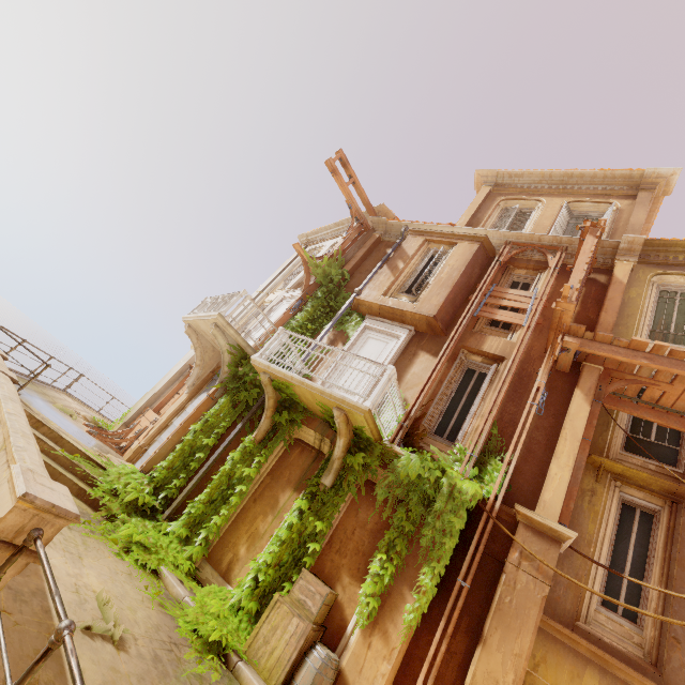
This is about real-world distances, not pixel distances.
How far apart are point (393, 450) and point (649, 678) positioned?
18.4ft

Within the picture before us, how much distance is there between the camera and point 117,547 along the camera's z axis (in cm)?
640

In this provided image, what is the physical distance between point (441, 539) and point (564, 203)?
39.3ft

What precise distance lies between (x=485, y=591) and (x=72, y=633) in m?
6.29

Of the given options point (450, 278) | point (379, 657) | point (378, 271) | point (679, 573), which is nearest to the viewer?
point (379, 657)

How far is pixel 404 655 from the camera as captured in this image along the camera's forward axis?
5738mm

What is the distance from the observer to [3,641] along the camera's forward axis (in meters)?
2.16

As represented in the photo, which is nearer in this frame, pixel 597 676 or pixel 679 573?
pixel 597 676

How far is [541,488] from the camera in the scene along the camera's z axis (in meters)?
6.81

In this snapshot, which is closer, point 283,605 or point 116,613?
point 116,613

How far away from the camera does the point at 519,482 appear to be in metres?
6.99

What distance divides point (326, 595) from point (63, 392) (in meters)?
15.1

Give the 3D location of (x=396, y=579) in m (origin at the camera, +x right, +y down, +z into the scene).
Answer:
(0.97, 4.27, 6.18)

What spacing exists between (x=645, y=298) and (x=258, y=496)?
1306 cm

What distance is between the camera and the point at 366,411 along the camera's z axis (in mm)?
6758

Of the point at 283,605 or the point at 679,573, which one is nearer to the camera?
the point at 283,605

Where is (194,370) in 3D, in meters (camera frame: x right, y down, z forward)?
(-5.40, 1.03, 12.48)

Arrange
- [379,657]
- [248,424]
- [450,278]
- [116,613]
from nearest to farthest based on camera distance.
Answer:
1. [116,613]
2. [379,657]
3. [248,424]
4. [450,278]

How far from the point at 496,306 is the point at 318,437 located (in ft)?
21.9

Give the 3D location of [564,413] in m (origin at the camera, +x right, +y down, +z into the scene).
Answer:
(4.95, 1.59, 7.63)

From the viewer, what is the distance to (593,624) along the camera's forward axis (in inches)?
263

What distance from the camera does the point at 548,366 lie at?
8094 millimetres

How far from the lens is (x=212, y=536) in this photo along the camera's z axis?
749 cm
